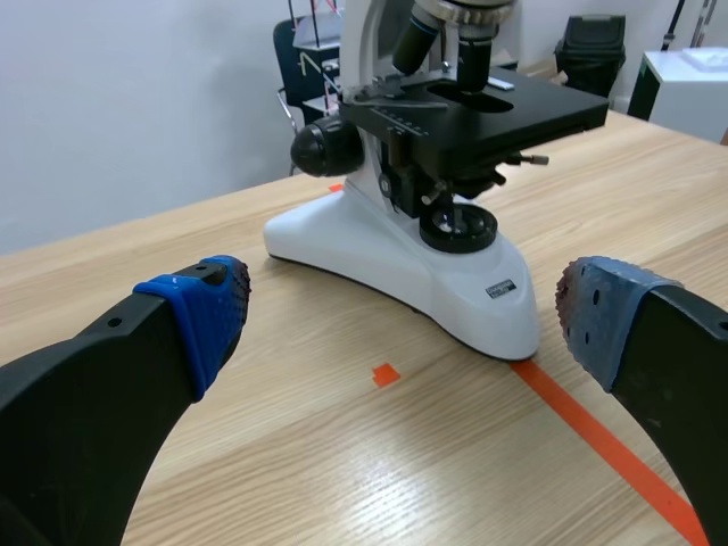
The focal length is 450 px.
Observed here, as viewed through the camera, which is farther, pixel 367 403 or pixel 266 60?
pixel 266 60

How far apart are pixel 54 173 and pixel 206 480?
1.175 metres

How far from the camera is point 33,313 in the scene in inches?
17.45

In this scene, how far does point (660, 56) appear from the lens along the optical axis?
5.729ft

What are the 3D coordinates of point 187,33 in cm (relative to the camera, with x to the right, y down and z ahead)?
(-48.1, -66.1, 118.1)

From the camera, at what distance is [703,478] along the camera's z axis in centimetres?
8.2

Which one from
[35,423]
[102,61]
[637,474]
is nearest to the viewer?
[35,423]

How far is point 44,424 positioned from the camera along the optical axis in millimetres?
64

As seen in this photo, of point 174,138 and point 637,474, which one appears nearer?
point 637,474

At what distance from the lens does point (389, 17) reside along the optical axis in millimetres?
337

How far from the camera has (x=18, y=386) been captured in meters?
0.060

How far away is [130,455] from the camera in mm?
83

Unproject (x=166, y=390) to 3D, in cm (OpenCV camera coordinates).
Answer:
(-4.2, 2.3, 9.4)

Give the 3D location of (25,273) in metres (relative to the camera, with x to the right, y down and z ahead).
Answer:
(-0.384, -0.009, 0.497)

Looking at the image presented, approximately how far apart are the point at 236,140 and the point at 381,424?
4.239ft

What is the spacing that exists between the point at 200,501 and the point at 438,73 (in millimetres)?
353

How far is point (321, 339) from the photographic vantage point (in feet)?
1.294

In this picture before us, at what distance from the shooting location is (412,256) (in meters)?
0.381

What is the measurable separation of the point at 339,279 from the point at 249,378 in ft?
0.463

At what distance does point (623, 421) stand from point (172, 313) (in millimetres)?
328

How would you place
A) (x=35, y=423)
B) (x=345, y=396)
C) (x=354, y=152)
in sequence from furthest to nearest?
(x=354, y=152) > (x=345, y=396) > (x=35, y=423)

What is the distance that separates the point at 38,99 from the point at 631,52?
232.2cm
